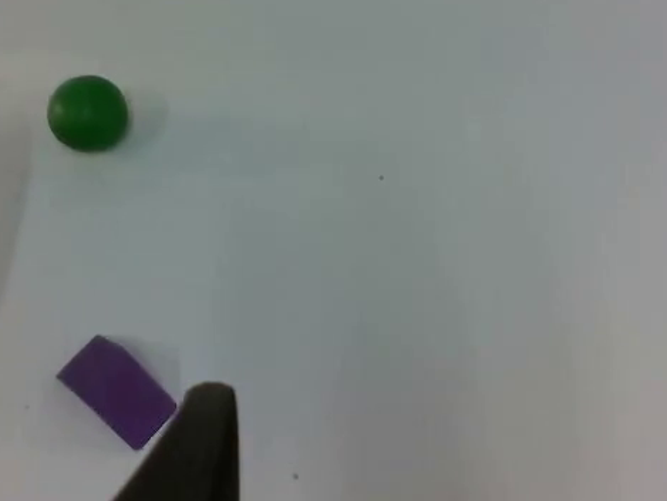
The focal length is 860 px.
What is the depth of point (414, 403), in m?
0.424
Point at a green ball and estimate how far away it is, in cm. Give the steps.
Pixel: (87, 114)
Endpoints: (47, 114), (128, 114)
Size in pixels = 128 - 47 = 81 px
Actual size ≈ 4.5 cm
Distance = focal length · actual size / size in pixels = 860 · 4.5 / 81 = 47.8 cm
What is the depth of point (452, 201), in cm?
48.2
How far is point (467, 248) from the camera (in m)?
0.466
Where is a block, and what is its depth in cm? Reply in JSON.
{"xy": [115, 390], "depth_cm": 41.7}
